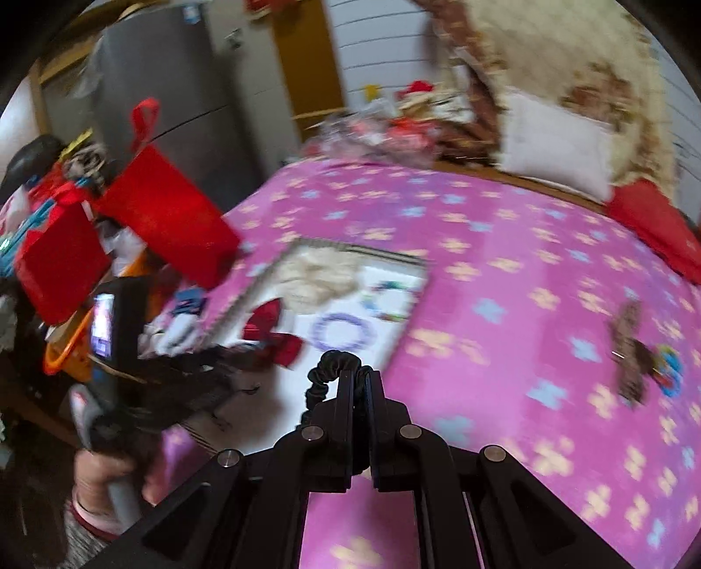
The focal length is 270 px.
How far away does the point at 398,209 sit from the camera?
515 mm

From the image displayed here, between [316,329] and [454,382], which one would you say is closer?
[454,382]

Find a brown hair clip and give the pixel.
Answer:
[629, 350]

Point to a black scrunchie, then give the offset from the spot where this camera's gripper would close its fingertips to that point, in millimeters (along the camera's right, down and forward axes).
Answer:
[334, 360], offset (-10, -11, 4)

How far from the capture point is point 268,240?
1.696ft

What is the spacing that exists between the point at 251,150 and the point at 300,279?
147.2cm

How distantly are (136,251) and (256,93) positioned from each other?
1.331 metres

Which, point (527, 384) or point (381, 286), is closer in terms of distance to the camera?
point (527, 384)

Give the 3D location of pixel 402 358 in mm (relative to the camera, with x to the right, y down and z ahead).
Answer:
(56, 54, 296)

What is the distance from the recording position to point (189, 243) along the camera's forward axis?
0.359m

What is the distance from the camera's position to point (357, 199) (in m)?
0.574

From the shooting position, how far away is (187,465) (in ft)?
0.771

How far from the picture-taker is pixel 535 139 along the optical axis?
0.587 m

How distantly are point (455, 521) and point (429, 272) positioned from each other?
35.8cm

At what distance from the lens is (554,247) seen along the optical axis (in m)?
0.377

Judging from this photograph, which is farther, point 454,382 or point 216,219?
point 216,219

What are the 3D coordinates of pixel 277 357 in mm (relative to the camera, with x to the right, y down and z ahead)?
(-90, 56, 313)

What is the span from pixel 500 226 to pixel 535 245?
0.078 meters

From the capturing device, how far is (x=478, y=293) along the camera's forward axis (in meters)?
0.338
